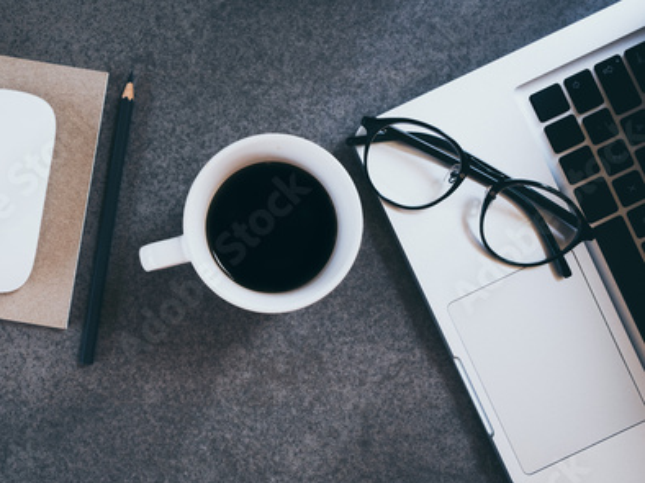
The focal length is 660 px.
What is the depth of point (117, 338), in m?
0.393
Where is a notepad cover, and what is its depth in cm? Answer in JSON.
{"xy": [61, 189], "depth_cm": 38.8}
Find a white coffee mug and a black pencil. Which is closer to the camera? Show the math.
White coffee mug: at (208, 190), depth ≈ 30.6 cm
Black pencil: at (107, 223), depth ≈ 38.5 cm
Compare the depths: 30.6 < 38.5
Closer: white coffee mug
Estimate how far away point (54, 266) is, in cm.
38.6
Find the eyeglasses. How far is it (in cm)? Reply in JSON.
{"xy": [442, 171], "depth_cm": 36.6}
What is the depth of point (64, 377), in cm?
39.2
